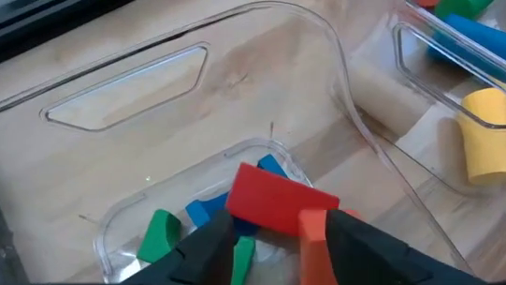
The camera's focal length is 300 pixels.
Q1. Suppose the green block @ column 162, row 234 is pushed on its left side, camera view. Does it slide toward the orange-red block @ column 268, row 198?
A1. yes

Q2. If one arm comes in from the left edge of the photo and another from the right, which arm is farther from the green block @ column 162, row 234, right or left?
A2. right

